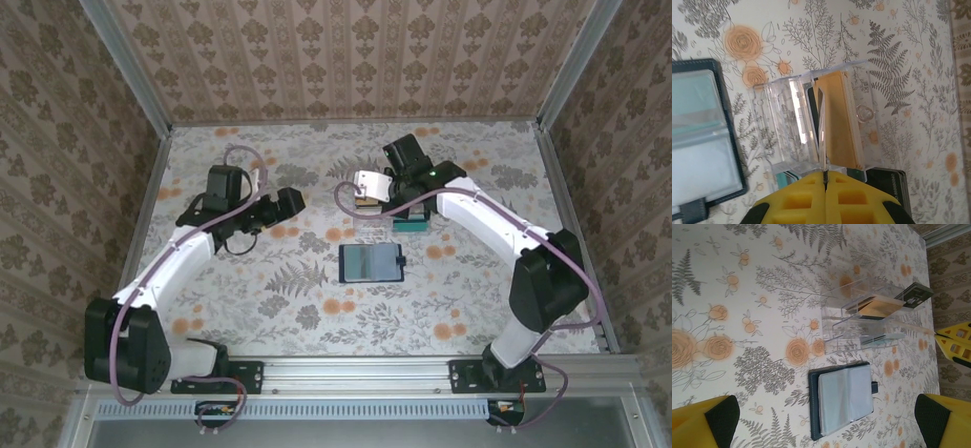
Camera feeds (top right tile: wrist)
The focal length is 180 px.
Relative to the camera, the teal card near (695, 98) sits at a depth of 18 centimetres.
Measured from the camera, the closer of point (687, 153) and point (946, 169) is point (687, 153).
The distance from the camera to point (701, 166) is 19 centimetres.
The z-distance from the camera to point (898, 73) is 31 centimetres.
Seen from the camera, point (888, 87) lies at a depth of 30 centimetres.
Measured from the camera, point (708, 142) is 19 centimetres away.
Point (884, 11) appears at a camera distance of 30 centimetres.
